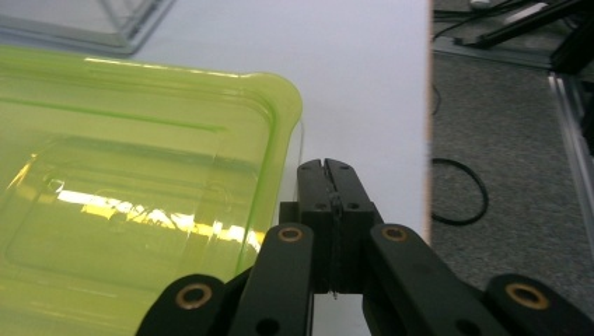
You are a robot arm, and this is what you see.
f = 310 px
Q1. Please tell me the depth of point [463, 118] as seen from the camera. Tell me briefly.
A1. The camera depth at point [463, 118] is 955 millimeters.

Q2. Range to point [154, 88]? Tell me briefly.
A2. Measured from the camera, point [154, 88] is 188 millimeters away.

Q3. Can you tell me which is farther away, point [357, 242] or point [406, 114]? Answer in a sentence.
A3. In terms of distance to the camera, between point [357, 242] and point [406, 114] the larger belongs to point [406, 114].

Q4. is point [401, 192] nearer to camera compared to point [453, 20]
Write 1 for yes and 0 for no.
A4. 1

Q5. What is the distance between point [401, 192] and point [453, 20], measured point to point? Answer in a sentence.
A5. A straight line from point [401, 192] to point [453, 20] would be 1301 millimeters long.

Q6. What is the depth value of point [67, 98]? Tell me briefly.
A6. Point [67, 98] appears at a camera distance of 185 millimeters.

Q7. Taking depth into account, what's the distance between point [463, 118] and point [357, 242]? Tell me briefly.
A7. The 3D distance between point [463, 118] and point [357, 242] comes to 1029 millimeters.

